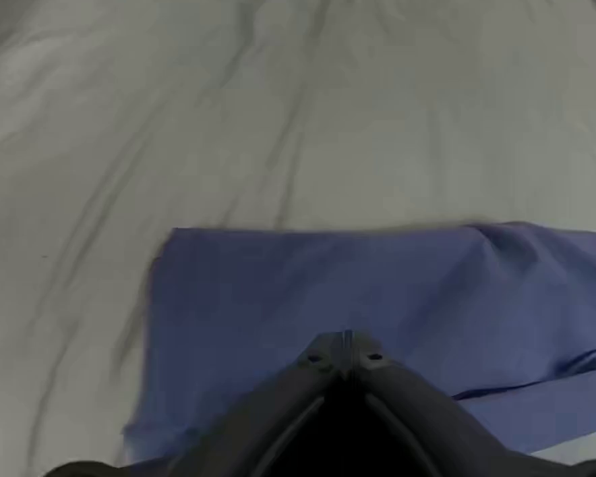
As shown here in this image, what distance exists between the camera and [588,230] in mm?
270

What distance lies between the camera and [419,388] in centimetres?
8.0

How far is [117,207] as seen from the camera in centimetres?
23.6

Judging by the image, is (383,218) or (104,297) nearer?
(104,297)

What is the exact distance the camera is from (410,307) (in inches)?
8.54

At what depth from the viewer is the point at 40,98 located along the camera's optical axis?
266mm

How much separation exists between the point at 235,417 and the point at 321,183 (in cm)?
20.1

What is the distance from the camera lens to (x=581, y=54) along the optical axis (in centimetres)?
39.5

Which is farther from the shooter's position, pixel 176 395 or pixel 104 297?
pixel 104 297

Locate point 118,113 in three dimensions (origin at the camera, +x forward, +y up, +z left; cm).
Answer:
(26.7, 9.1, 14.1)

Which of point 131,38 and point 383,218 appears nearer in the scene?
point 383,218

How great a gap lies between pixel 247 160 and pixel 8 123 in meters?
0.211

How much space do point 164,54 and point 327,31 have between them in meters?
0.157

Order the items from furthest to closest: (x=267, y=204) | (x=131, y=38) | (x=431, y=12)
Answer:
(x=431, y=12) → (x=131, y=38) → (x=267, y=204)

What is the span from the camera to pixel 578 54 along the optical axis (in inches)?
15.44

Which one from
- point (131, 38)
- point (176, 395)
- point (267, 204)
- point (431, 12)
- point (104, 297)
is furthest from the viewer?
point (431, 12)

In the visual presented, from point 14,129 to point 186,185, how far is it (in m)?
0.165

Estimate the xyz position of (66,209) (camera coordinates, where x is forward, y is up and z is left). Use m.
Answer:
(0.231, 0.014, 0.157)

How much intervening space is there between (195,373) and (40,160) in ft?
0.626

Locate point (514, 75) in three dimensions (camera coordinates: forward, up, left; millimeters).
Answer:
(344, 172, -234)

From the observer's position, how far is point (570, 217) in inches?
10.77

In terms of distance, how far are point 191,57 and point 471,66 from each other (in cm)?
27.8

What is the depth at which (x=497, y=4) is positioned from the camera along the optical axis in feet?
1.355
